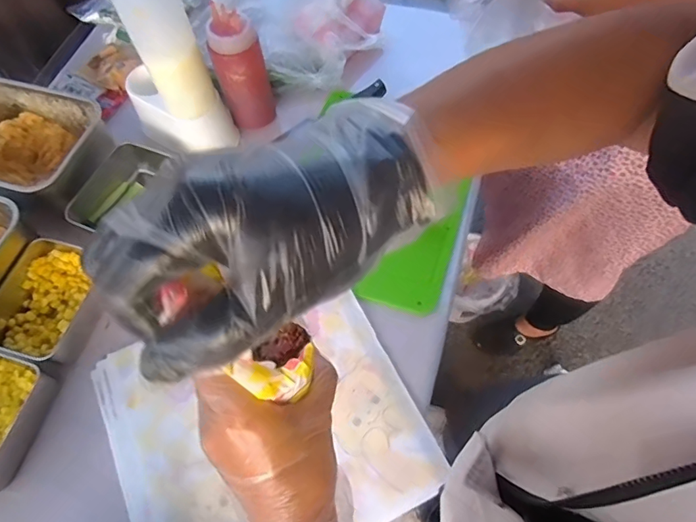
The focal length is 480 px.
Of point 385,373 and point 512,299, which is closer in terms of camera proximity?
point 385,373

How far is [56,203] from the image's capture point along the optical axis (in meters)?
0.622

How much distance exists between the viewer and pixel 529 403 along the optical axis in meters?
0.333

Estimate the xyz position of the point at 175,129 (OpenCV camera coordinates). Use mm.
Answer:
(-237, -182, 661)

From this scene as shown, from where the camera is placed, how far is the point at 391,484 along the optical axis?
498 millimetres

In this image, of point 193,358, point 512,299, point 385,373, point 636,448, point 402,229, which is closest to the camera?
point 193,358

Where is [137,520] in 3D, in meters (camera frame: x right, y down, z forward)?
(-0.212, 0.261, 0.491)

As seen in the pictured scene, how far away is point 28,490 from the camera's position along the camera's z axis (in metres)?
0.517

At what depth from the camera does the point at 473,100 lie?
0.642 feet

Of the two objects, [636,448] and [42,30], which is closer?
[636,448]

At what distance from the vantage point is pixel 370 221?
0.562ft

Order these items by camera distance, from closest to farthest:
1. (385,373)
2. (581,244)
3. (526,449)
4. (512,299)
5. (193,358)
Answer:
(193,358), (526,449), (385,373), (581,244), (512,299)

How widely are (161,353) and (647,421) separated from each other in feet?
0.757

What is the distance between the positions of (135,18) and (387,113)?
17.97 inches

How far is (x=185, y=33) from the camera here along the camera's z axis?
21.51 inches

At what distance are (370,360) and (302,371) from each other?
291 mm

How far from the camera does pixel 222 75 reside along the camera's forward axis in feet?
2.082

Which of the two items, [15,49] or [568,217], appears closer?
[568,217]

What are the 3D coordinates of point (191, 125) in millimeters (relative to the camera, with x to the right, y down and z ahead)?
(-215, -186, 656)

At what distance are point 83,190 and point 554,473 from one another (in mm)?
624

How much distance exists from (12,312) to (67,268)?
7.7 cm

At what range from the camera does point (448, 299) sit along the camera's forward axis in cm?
59.5

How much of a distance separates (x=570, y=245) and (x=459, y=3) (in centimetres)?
47.2
